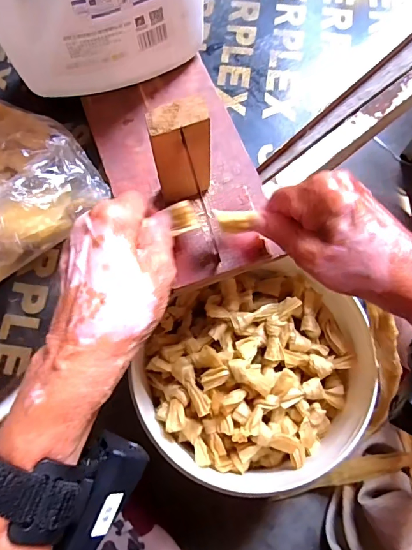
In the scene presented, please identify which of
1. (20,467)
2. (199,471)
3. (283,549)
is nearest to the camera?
(20,467)

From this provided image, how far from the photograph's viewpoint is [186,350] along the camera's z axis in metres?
0.493

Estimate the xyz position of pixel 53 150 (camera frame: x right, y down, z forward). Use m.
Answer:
(-0.117, -0.096, 0.324)

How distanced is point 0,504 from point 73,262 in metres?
0.121

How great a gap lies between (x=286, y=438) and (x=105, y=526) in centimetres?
26.5

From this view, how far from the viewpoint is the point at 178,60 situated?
0.369 metres

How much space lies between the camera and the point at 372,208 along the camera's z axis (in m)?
0.243

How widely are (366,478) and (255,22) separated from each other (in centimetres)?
57.6

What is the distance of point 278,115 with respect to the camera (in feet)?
1.268

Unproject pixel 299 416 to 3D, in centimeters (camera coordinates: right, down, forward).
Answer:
(10.7, 16.3, 48.3)

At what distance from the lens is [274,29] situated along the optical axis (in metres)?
0.416

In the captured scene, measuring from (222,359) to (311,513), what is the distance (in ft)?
1.109

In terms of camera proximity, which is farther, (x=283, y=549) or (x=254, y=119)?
(x=283, y=549)

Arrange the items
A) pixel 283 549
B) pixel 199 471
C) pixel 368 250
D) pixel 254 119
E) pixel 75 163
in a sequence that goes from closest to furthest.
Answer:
pixel 368 250, pixel 75 163, pixel 254 119, pixel 199 471, pixel 283 549

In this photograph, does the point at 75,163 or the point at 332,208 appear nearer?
the point at 332,208

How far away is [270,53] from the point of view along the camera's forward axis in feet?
1.336

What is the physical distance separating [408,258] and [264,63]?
26.4 cm

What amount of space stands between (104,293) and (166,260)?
0.145 ft

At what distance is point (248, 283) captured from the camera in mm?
548

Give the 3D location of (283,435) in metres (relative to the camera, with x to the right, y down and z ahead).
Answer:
(0.085, 0.176, 0.462)

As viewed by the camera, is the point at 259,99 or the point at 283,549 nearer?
the point at 259,99

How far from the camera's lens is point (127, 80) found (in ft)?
1.210

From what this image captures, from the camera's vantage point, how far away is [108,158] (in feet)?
1.186
